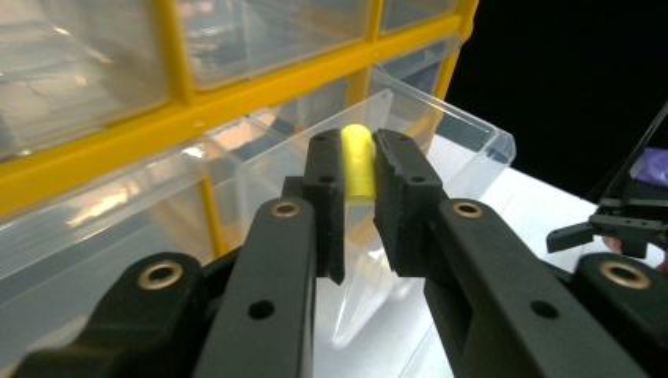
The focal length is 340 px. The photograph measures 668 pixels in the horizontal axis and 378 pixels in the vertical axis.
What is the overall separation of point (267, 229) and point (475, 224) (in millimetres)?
44

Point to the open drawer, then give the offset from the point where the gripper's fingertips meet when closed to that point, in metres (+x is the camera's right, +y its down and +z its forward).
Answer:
(440, 134), offset (0.058, -0.028, 0.095)

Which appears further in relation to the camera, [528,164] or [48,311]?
[528,164]

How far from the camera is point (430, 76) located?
29.4 centimetres

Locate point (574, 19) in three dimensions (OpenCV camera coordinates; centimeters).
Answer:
(66.7, -47.2, 94.3)

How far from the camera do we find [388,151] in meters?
0.099

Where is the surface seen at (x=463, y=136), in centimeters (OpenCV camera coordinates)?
(7.3, -3.0, 19.3)

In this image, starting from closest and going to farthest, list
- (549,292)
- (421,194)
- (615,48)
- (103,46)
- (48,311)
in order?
(549,292)
(421,194)
(103,46)
(48,311)
(615,48)

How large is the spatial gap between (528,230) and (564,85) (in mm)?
845

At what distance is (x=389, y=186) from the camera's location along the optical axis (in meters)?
0.091

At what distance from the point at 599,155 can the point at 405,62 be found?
1093 mm

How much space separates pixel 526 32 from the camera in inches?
40.37

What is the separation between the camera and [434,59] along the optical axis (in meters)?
0.265

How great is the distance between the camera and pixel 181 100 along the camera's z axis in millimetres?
131

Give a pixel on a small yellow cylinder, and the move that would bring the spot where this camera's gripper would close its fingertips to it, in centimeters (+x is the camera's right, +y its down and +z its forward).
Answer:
(358, 161), offset (0.3, -0.4, -0.2)

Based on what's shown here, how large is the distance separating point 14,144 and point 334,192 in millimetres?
99

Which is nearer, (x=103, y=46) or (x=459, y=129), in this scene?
(x=103, y=46)

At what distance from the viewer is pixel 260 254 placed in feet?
0.213

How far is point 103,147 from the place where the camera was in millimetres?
113
